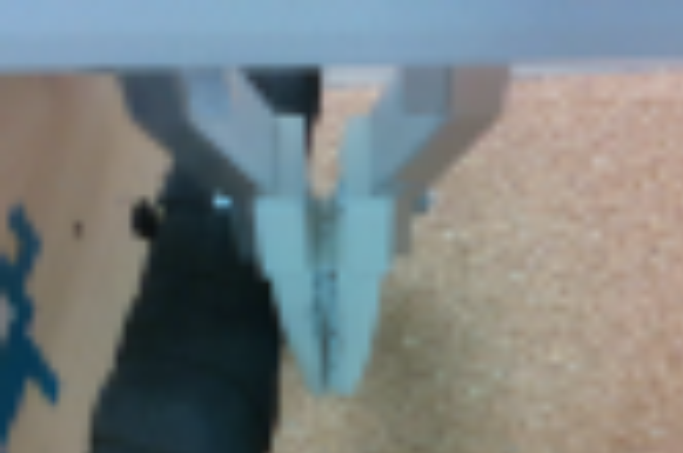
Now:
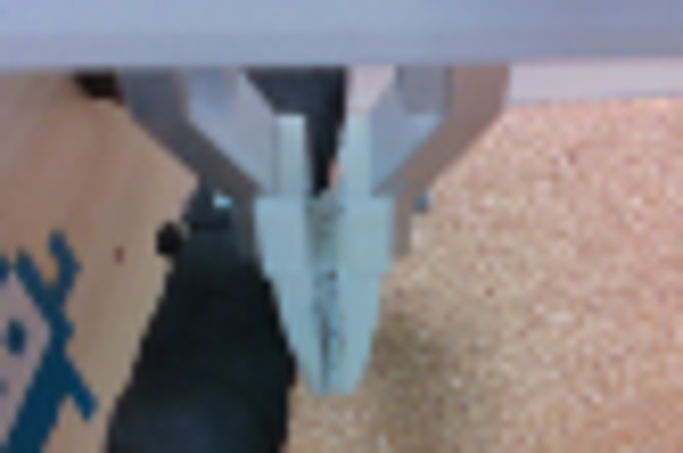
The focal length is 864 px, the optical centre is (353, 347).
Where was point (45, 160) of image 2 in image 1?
out of view
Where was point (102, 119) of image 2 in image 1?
out of view
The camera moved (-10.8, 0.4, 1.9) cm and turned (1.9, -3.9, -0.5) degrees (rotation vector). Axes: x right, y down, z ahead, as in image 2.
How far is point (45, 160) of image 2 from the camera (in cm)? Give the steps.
Match in image 1: out of view, so can't triangulate
Depth ≈ 28.2 cm
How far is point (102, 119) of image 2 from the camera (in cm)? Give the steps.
Match in image 1: out of view, so can't triangulate
Depth ≈ 31.2 cm
